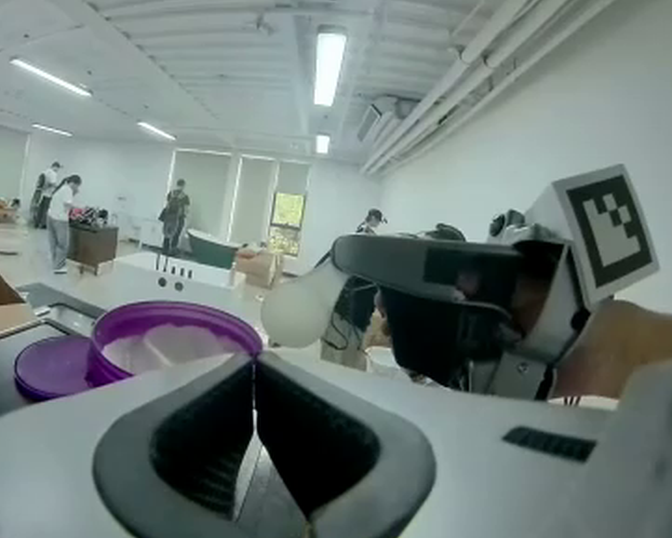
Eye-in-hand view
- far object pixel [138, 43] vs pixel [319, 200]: Pixel [319, 200]
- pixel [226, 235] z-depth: 4.1 m
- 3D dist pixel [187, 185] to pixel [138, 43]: 2.3 m
